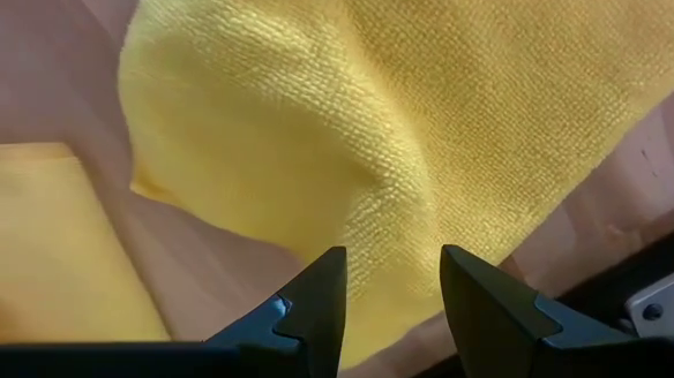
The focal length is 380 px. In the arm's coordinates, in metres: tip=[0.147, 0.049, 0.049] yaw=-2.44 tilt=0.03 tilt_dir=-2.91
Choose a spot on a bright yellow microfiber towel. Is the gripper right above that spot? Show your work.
Bright yellow microfiber towel: pixel (439, 112)
Going straight down, the gripper lands at: (400, 252)
Offset right in the picture ≈ 0.011 m
Offset up in the picture ≈ 0.042 m
Picture right, in the arm's axes = (cos(yaw), sin(yaw)) = (cos(-2.44), sin(-2.44)) = (-0.764, -0.645)
Picture up, in the arm's axes = (-sin(yaw), cos(yaw)) = (0.645, -0.764)
Move = offset right * picture right + offset up * picture up = 0.011 * (-0.764, -0.645) + 0.042 * (0.645, -0.764) = (0.019, -0.039) m
Goal = tip + move = (0.147, 0.049) + (0.019, -0.039) = (0.166, 0.010) m
Length of the move = sqrt(0.019^2 + (-0.039)^2) = 0.043 m
Lined up (within 0.02 m)? 0.043 >= 0.02, so no
